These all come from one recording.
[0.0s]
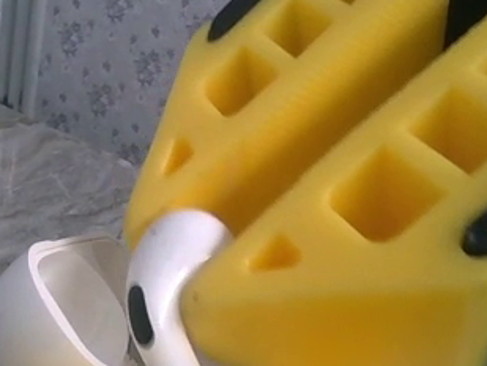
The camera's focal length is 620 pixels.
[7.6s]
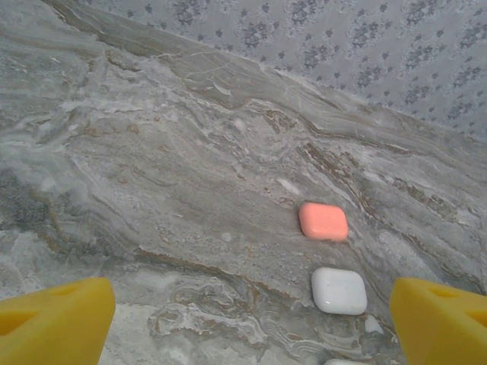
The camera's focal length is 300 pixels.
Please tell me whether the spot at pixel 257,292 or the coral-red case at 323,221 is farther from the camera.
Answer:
The coral-red case at 323,221, it's more distant.
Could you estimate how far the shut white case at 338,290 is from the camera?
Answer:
The shut white case at 338,290 sits about 29.6 cm away.
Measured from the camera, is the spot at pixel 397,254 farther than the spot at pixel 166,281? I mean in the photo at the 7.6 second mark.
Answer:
Yes
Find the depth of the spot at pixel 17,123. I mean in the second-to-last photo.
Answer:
Somewhere near 76.0 cm.
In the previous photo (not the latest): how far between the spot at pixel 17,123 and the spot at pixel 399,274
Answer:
Estimated: 76.2 cm.
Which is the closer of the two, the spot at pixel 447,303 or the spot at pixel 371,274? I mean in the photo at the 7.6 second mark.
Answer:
The spot at pixel 447,303, by the look of it.
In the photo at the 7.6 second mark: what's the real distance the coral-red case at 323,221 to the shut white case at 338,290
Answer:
I get 7.8 cm.
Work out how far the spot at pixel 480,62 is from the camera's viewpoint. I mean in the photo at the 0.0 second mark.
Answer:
Somewhere near 7.4 cm.
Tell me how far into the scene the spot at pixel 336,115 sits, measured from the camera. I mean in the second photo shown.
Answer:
I'd estimate 51.0 cm.
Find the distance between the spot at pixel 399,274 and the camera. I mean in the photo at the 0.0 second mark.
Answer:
It's about 6.4 cm away.
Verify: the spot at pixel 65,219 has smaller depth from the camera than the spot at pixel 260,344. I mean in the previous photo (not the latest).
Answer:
No
